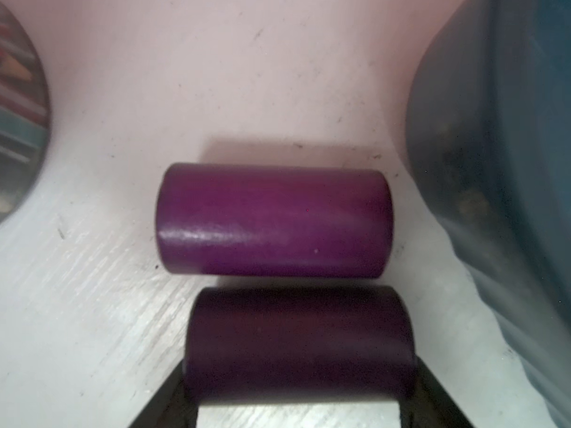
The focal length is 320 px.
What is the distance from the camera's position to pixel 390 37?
0.333 feet

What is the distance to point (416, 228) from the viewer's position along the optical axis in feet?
0.36

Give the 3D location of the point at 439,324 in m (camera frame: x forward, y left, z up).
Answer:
(0.112, -0.054, -0.036)

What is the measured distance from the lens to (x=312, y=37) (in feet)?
0.33

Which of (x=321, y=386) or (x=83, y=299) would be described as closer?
(x=321, y=386)

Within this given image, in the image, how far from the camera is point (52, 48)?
10.2 cm

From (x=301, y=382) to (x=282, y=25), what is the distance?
10.1 centimetres

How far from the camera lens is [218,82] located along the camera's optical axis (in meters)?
0.10

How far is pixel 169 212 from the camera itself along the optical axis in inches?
3.36

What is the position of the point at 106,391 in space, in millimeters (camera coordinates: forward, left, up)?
(112, 60, -56)

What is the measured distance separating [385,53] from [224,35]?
5.4 centimetres

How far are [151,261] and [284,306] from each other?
0.05 metres

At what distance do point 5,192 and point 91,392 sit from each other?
0.219 feet

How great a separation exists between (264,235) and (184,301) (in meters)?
0.04

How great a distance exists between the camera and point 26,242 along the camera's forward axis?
10.7 cm

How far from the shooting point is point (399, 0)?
3.95 inches

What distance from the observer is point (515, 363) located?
0.371 feet

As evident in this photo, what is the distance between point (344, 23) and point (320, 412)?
0.12 m

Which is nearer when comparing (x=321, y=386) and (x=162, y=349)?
(x=321, y=386)

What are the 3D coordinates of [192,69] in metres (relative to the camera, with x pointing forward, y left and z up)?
(0.102, 0.030, 0.044)

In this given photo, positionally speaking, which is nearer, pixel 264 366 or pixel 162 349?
pixel 264 366
